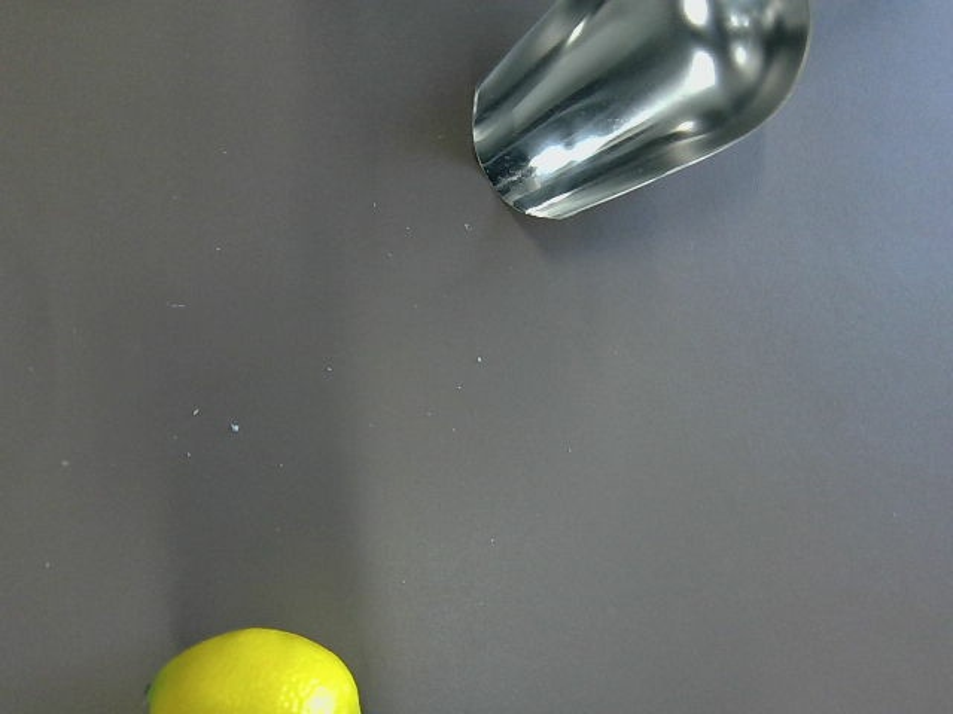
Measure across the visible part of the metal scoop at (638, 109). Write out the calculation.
Real span ≈ 13.1 cm
Opposite edges: (474, 109), (776, 109)
Span in pixels = 776 − 474 = 302 px
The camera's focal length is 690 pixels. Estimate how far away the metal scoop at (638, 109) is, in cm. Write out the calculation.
Distance from the camera = focal length × real span ÷ span in pixels = 690 × 13.1 ÷ 302 = 29.9 cm
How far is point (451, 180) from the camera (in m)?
0.32
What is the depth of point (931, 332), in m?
0.34
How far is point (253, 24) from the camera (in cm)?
31.6
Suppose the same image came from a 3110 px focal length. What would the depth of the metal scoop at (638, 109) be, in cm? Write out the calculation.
Distance from the camera = focal length × real span ÷ span in pixels = 3110 × 13.1 ÷ 302 = 134.9 cm
